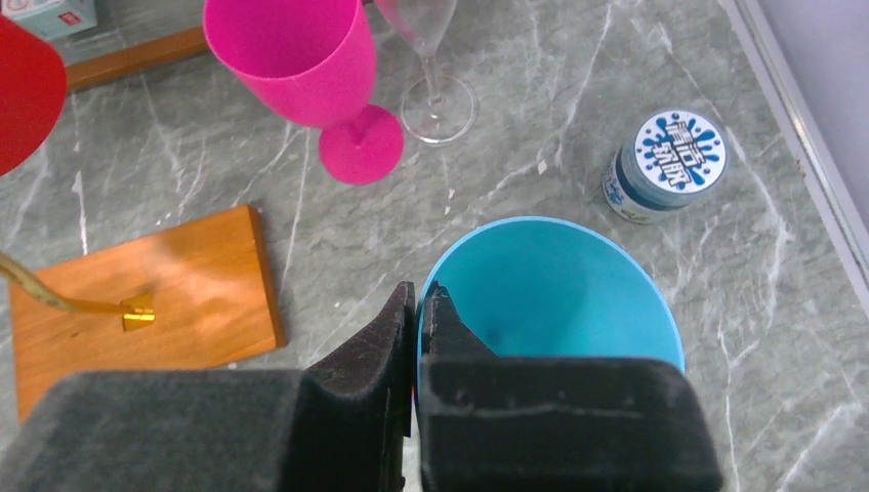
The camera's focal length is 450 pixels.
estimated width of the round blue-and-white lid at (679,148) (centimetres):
5.9
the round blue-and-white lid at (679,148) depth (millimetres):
291
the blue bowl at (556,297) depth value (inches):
6.6
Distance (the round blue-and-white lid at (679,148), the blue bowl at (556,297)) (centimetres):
18.6
